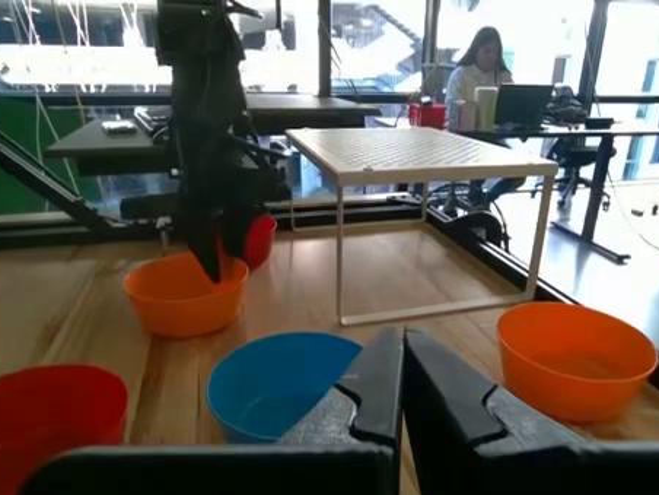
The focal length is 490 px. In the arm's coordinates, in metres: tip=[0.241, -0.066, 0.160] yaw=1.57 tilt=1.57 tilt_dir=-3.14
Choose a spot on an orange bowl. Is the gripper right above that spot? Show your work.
Orange bowl: at (579, 359)
Spot straight below the gripper: below the picture
Gap right in the picture ~ 0.177 m
Gap up in the picture ~ 0.268 m
Picture right, in the arm's axes = (cos(yaw), sin(yaw)) = (cos(1.57), sin(1.57)) = (0.001, 1.000)
Picture up, in the arm's axes = (-sin(yaw), cos(yaw)) = (-1.000, 0.001)
Move = gap right * picture right + gap up * picture up = 0.177 * (0.001, 1.000) + 0.268 * (-1.000, 0.001) = (-0.268, 0.177) m
New position = tip + move = (0.241, -0.066) + (-0.268, 0.177) = (-0.027, 0.111) m
Length of the move = sqrt((-0.268)**2 + 0.177**2) = 0.321 m
Lined up (within 0.02 m)? 0.321 >= 0.02, so no
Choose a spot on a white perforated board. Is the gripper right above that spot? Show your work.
White perforated board: at (385, 159)
Spot straight below the gripper: below the picture
Gap right in the picture ~ 0.011 m
Gap up in the picture ~ 0.390 m
Picture right, in the arm's axes = (cos(yaw), sin(yaw)) = (cos(1.57), sin(1.57)) = (0.001, 1.000)
Picture up, in the arm's axes = (-sin(yaw), cos(yaw)) = (-1.000, 0.001)
Move = gap right * picture right + gap up * picture up = 0.011 * (0.001, 1.000) + 0.390 * (-1.000, 0.001) = (-0.390, 0.011) m
New position = tip + move = (0.241, -0.066) + (-0.390, 0.011) = (-0.149, -0.055) m
Length of the move = sqrt((-0.390)**2 + 0.011**2) = 0.390 m
Lined up (within 0.02 m)? 0.390 >= 0.02, so no
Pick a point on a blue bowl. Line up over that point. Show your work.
Blue bowl: at (279, 373)
Spot straight below the gripper: below the picture
Gap right in the picture ~ -0.075 m
Gap up in the picture ~ 0.226 m
Picture right, in the arm's axes = (cos(yaw), sin(yaw)) = (cos(1.57), sin(1.57)) = (0.001, 1.000)
Picture up, in the arm's axes = (-sin(yaw), cos(yaw)) = (-1.000, 0.001)
Move = gap right * picture right + gap up * picture up = -0.075 * (0.001, 1.000) + 0.226 * (-1.000, 0.001) = (-0.226, -0.075) m
New position = tip + move = (0.241, -0.066) + (-0.226, -0.075) = (0.015, -0.141) m
Length of the move = sqrt((-0.226)**2 + (-0.075)**2) = 0.238 m
Lined up already (within 0.02 m)? 0.238 >= 0.02, so no
